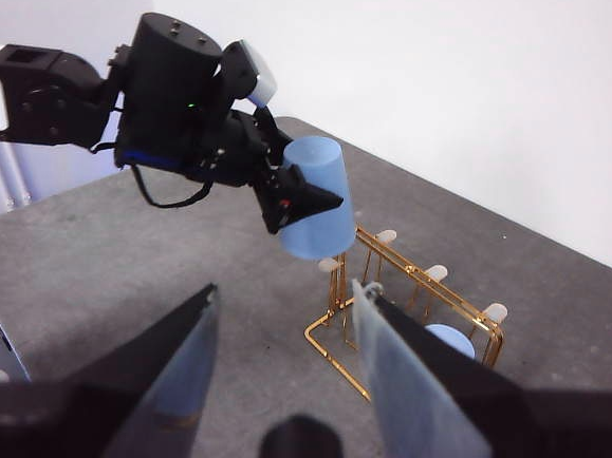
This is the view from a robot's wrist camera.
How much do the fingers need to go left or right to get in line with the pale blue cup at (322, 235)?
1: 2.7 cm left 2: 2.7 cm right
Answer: 2: 2.7 cm right
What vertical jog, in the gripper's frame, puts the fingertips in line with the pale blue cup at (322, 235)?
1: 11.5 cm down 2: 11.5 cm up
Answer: 1: 11.5 cm down
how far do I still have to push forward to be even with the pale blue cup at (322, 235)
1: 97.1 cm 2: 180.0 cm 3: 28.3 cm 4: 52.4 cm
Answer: 3: 28.3 cm
